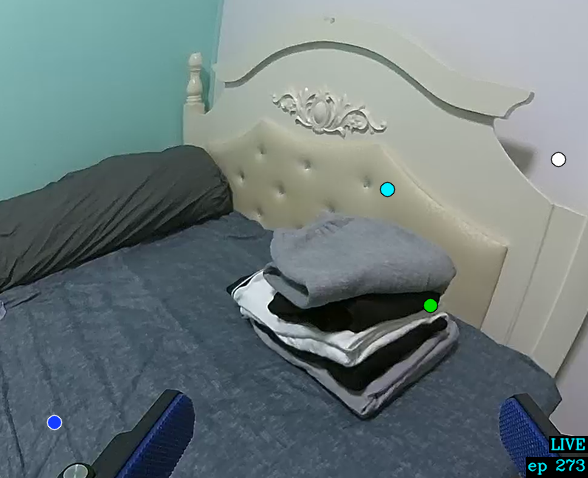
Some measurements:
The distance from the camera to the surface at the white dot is 60cm.
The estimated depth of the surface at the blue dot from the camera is 49cm.
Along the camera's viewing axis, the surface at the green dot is 57cm out.
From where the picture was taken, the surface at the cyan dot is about 81cm away.
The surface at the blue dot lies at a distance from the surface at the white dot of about 107cm.
